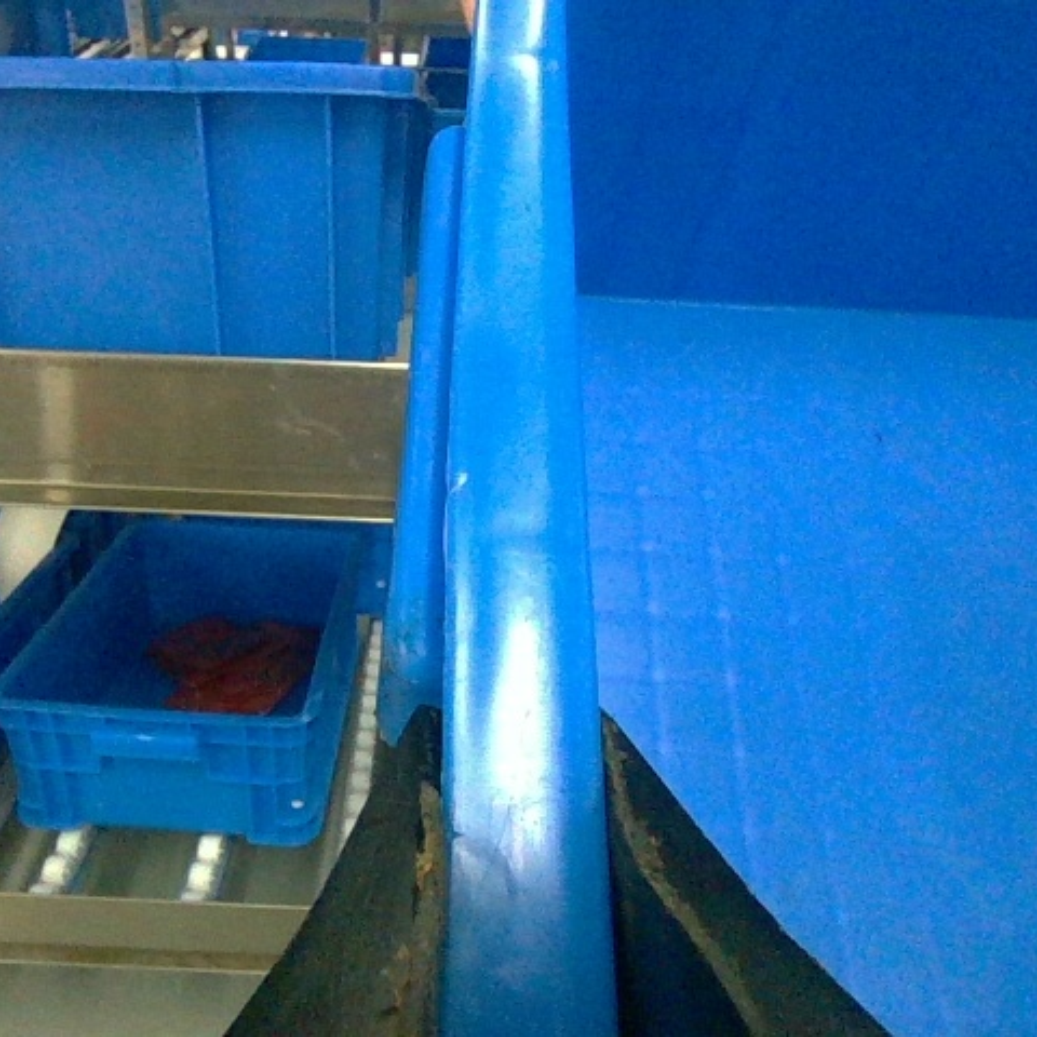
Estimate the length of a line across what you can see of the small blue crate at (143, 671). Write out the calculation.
Actual size ≈ 32.1 cm
Edges: (16, 662), (350, 688)
Size in pixels = √((350 − 16)² + (688 − 662)²) = 335 px
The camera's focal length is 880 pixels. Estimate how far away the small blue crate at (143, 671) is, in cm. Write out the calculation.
Depth = focal length × actual size / size in pixels = 880 × 32.1 / 335 = 84.3 cm
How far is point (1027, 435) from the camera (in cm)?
29.6
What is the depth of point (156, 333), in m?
0.493
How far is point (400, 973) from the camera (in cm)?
6.3
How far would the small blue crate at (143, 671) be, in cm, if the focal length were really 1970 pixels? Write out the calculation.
Depth = focal length × actual size / size in pixels = 1970 × 32.1 / 335 = 188.8 cm
